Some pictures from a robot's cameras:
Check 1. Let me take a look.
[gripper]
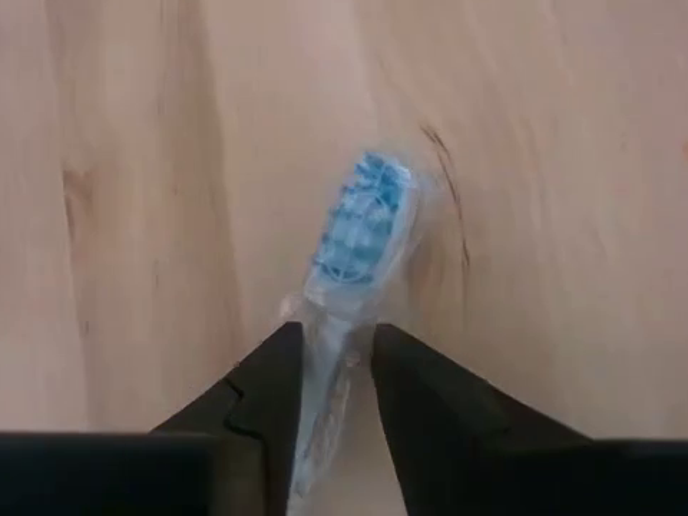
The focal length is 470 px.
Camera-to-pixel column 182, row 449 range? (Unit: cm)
3.3
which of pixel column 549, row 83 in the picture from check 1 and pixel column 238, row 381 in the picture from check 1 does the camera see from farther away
pixel column 549, row 83 in the picture from check 1
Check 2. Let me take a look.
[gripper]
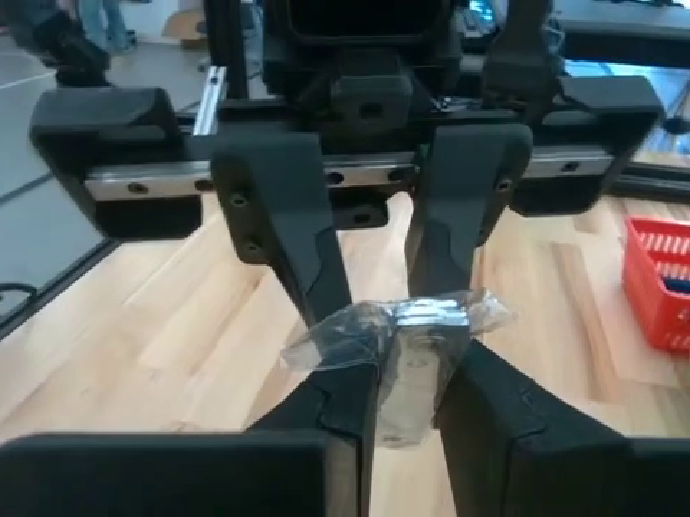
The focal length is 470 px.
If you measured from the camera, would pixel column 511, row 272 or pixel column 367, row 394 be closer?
pixel column 367, row 394
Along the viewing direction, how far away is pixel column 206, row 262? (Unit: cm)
41.9
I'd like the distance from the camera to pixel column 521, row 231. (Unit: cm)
46.7
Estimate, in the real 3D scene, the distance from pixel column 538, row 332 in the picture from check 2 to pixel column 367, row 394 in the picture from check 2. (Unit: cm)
31.1
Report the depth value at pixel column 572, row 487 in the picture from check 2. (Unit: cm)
4.5
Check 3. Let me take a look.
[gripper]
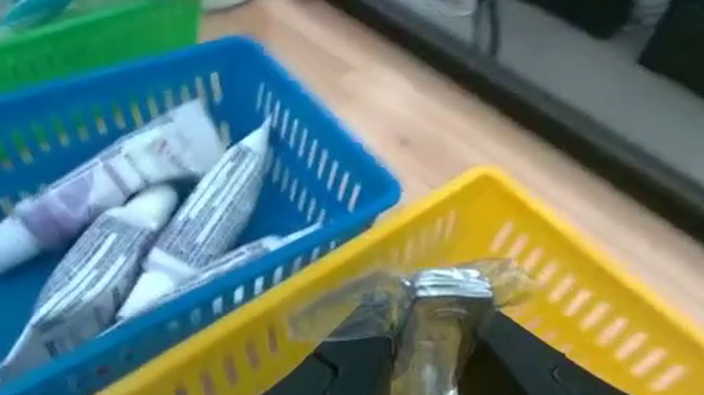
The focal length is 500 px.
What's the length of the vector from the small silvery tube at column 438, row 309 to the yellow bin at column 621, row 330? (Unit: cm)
10.9
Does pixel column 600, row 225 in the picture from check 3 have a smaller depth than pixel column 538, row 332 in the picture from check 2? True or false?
True
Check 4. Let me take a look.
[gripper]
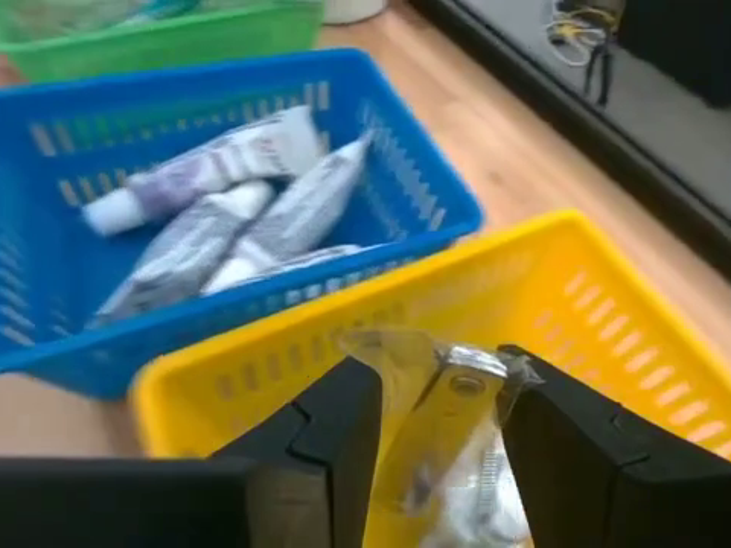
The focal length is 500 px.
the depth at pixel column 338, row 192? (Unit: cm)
21.3
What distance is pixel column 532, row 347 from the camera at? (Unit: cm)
19.7
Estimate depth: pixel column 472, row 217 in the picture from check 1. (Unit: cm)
10.3
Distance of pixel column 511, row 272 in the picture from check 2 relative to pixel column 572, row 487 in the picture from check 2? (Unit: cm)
38.6
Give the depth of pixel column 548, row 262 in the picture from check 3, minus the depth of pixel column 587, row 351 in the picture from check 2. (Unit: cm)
-15.8
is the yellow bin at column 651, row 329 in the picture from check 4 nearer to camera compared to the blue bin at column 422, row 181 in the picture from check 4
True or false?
True
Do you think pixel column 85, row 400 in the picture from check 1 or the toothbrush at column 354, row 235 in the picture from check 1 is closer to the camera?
toothbrush at column 354, row 235 in the picture from check 1
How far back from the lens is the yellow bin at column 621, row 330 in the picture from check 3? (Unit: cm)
15.7
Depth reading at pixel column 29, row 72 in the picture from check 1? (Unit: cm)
12.5
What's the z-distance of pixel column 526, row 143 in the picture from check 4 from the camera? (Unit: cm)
28.8
